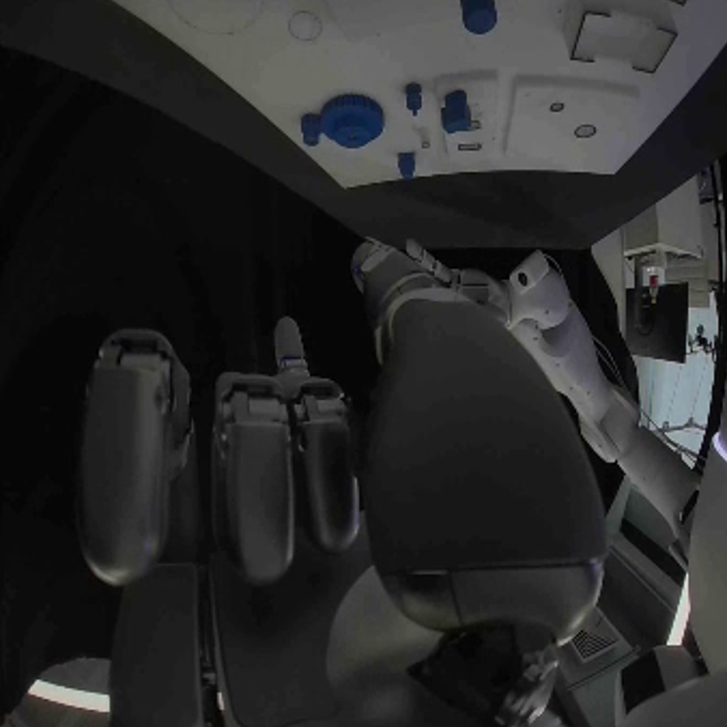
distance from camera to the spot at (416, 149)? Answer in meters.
0.296
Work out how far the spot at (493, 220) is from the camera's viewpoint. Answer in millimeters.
504
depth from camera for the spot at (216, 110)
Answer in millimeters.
213
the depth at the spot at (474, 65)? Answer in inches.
6.6
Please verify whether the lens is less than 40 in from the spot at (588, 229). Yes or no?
yes
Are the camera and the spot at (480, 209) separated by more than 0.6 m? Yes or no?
no
